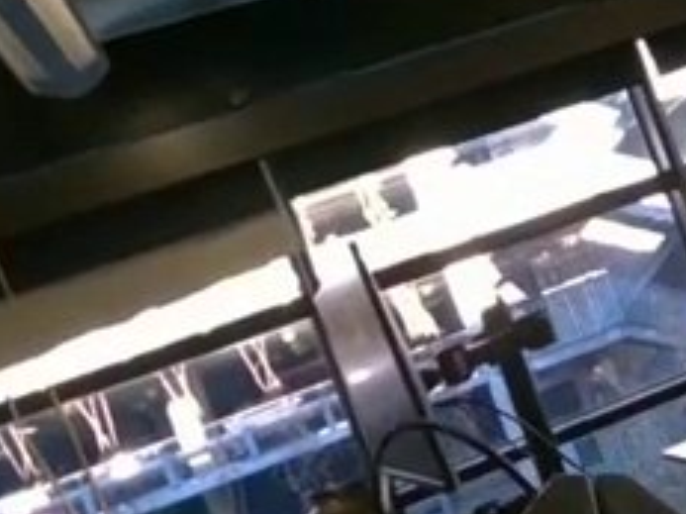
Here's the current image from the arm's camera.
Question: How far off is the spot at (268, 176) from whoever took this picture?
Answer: 3.64 metres

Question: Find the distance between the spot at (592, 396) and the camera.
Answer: 3.58 metres

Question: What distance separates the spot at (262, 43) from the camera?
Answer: 3.56 metres

